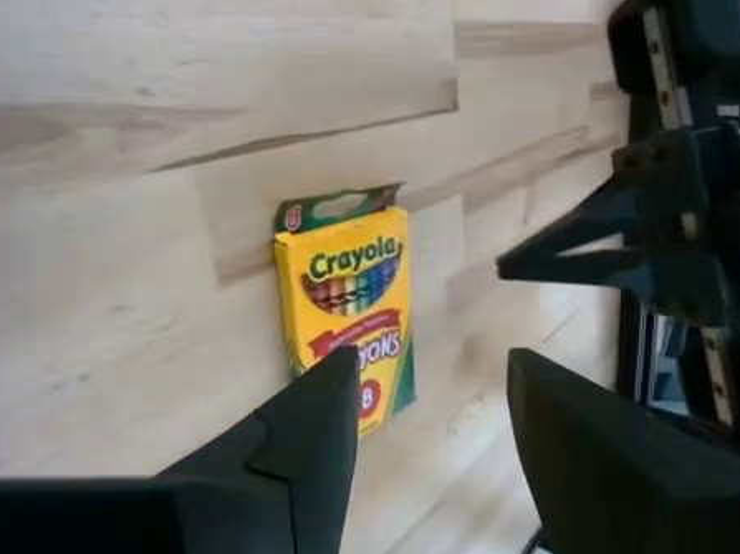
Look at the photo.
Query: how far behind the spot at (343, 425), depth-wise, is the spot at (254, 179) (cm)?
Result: My estimate is 10.5 cm.
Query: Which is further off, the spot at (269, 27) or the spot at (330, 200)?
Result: The spot at (330, 200) lies farther out.
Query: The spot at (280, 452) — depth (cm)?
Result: It's about 6.5 cm away.
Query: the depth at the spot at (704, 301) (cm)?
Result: That's 18.9 cm.
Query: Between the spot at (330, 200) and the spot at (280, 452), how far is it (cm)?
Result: Somewhere around 16.4 cm.
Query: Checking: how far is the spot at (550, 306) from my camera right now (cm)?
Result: Close to 40.4 cm.
